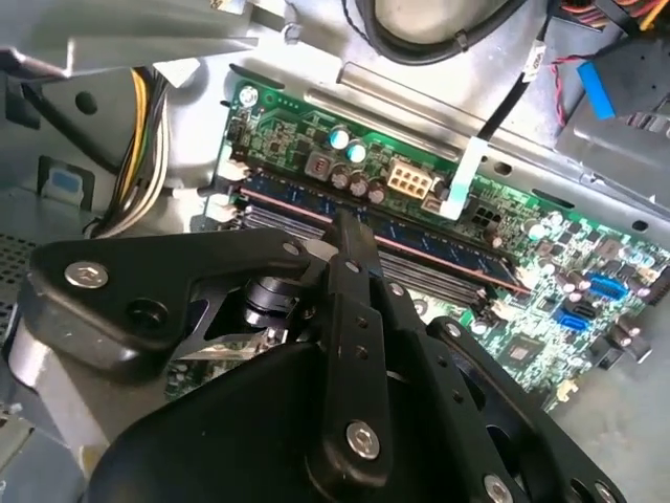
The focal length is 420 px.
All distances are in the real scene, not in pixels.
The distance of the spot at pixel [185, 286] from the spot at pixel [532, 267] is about 19.4 centimetres.
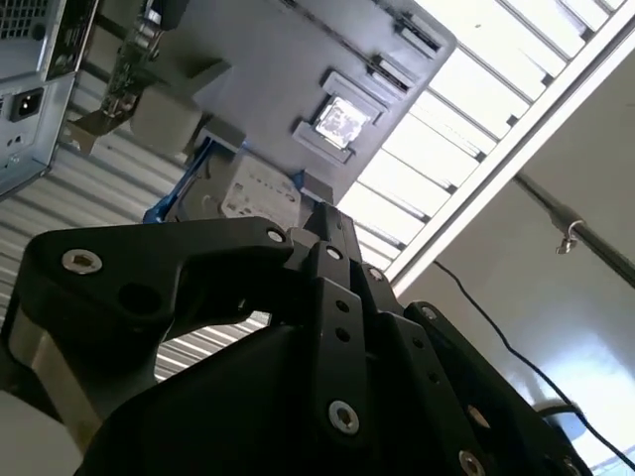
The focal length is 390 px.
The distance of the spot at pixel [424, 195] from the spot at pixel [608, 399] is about 206.2 centimetres.
